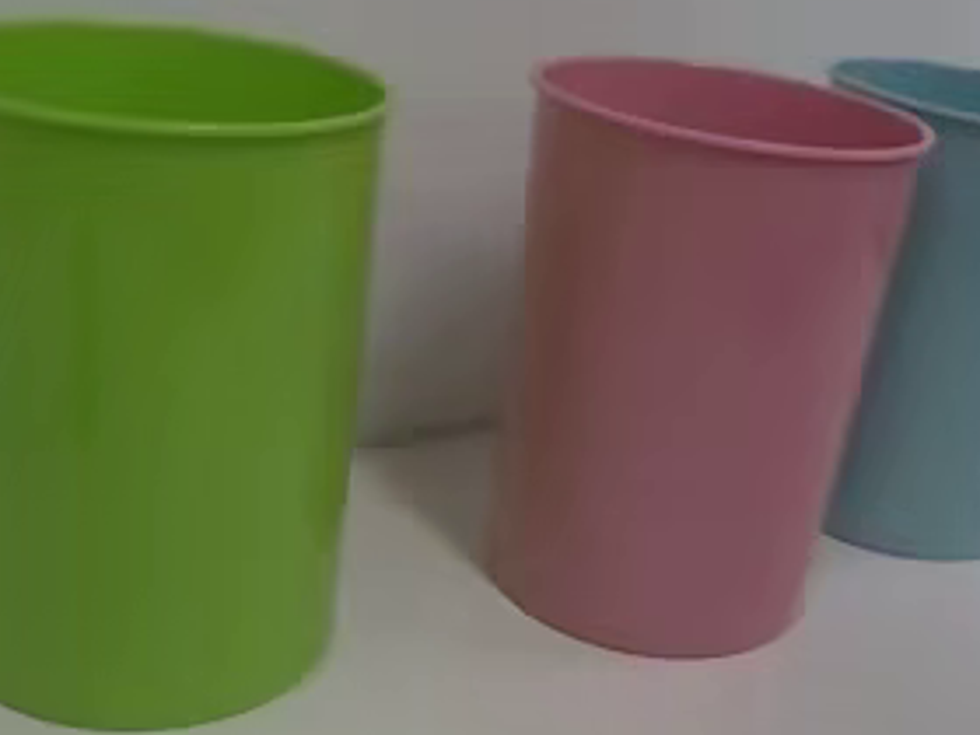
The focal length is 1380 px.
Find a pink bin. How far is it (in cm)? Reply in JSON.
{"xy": [701, 302], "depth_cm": 51.9}
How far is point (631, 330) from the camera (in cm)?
53.2
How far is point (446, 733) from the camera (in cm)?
52.1
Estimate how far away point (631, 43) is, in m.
0.71
